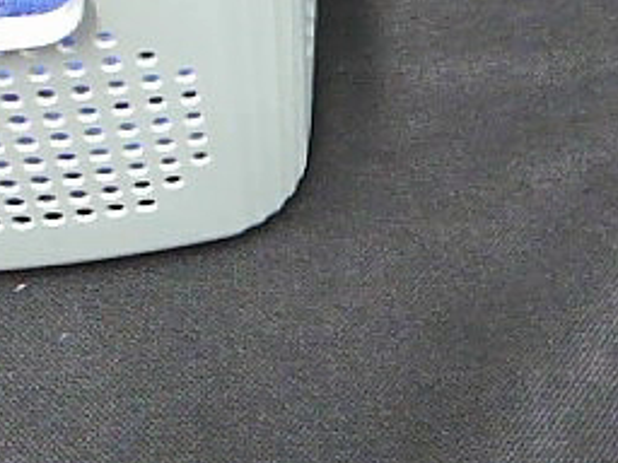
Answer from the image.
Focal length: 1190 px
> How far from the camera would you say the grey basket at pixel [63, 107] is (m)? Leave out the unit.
0.356
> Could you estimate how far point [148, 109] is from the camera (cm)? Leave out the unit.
36.4
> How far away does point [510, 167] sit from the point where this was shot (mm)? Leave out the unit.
454
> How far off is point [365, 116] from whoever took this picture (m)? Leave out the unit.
0.472
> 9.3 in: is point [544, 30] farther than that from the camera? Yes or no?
Yes.
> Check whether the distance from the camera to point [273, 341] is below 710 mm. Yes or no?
Yes.
